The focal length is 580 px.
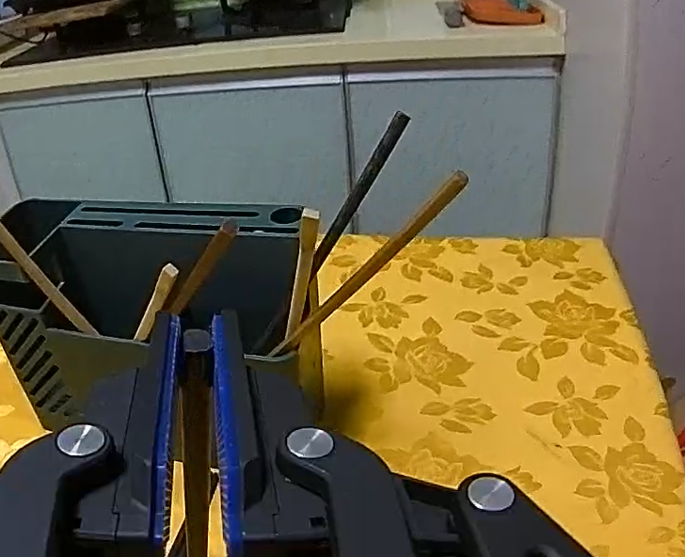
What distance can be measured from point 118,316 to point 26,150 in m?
0.91

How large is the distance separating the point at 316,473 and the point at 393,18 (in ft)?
3.58

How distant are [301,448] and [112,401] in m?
0.03

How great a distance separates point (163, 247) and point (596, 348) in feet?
1.14

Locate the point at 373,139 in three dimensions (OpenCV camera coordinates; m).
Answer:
(0.058, -0.241, 1.006)

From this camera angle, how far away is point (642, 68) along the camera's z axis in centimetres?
63.9

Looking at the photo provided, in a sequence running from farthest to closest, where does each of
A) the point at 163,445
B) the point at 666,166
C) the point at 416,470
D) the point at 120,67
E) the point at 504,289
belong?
the point at 120,67
the point at 666,166
the point at 504,289
the point at 416,470
the point at 163,445

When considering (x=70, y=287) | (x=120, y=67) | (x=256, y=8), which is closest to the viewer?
(x=70, y=287)

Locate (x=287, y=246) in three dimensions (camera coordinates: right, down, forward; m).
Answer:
(-0.029, -0.017, 0.307)

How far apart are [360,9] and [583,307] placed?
2.874ft

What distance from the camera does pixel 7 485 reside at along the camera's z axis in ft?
0.21

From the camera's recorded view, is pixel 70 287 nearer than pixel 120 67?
Yes

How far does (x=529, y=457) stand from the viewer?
0.37m

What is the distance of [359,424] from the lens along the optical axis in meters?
0.41

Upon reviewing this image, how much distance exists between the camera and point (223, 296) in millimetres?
335

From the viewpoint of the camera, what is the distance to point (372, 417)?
0.41 meters

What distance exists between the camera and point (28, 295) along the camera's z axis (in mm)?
319

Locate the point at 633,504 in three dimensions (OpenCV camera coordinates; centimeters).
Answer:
(19.9, 15.1, 32.8)

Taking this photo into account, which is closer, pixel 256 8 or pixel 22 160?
pixel 22 160

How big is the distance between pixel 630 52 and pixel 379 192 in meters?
0.55

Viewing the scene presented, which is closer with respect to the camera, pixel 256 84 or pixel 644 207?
pixel 644 207

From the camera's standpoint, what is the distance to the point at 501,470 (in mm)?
365

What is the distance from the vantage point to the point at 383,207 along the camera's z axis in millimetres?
1087
